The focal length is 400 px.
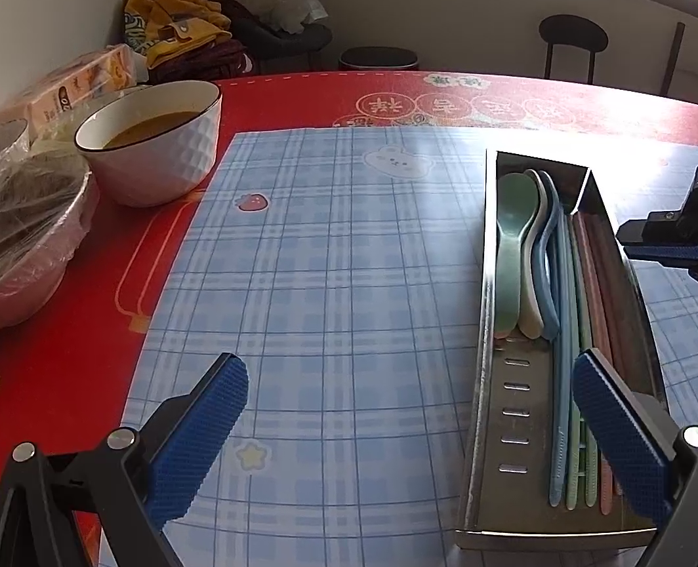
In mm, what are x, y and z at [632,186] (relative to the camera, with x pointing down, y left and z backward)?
(-93, -284, -327)

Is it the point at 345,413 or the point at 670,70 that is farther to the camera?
the point at 670,70

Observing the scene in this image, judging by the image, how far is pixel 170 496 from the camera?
0.074m

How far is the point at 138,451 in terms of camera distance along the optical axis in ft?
0.239

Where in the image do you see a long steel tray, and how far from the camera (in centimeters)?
[484, 327], 18.1 centimeters

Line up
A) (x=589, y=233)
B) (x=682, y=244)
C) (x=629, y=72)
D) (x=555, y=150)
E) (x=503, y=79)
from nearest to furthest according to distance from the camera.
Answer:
(x=682, y=244) < (x=589, y=233) < (x=555, y=150) < (x=503, y=79) < (x=629, y=72)

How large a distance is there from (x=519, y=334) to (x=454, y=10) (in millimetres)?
1211

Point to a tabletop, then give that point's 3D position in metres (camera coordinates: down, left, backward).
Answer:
[345, 556], at (0.121, 0.006, -0.149)

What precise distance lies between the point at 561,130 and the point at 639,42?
1232 millimetres

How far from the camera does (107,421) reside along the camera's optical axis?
195 millimetres

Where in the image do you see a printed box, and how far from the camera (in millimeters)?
(76,91), 453 millimeters

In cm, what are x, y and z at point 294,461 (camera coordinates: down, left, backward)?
(8.7, 2.9, -18.2)

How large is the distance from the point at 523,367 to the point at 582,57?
1.365 metres

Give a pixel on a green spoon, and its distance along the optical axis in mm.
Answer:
(509,222), 265 mm

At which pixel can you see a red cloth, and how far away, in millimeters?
[292,111], 454 millimeters

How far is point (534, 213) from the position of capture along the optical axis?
0.858 ft

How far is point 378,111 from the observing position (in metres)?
0.447

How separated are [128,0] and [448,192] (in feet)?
2.893

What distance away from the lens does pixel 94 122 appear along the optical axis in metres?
0.320

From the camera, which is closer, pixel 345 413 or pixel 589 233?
pixel 345 413

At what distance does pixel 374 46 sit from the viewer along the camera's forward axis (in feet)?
3.667

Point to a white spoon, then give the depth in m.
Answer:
(532, 274), 0.230 m

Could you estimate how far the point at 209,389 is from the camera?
0.318 ft
